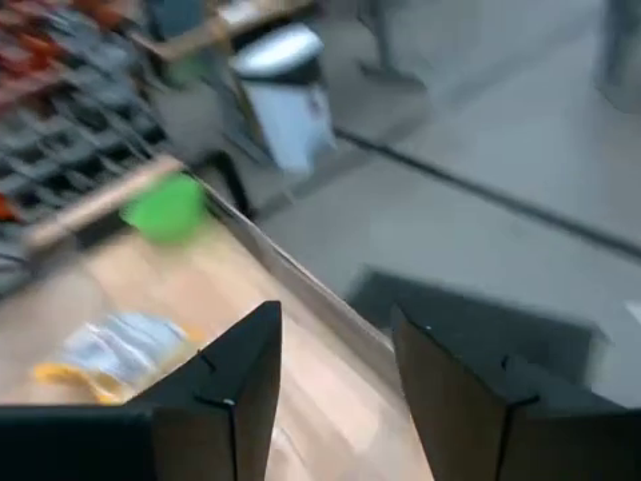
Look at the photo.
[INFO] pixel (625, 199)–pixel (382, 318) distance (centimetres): 133
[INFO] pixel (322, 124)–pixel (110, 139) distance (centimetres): 112
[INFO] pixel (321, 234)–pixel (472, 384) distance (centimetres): 192
